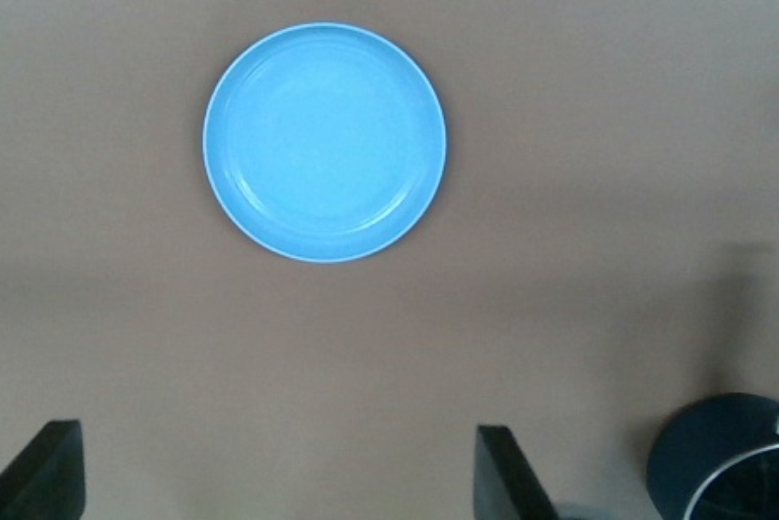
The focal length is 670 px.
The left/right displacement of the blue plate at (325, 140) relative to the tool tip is 0.01 m right.
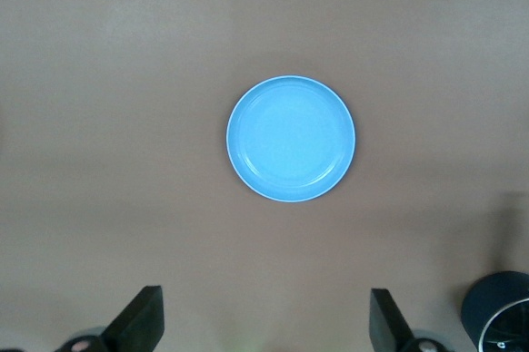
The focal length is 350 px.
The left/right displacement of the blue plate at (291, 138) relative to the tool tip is 0.01 m right.
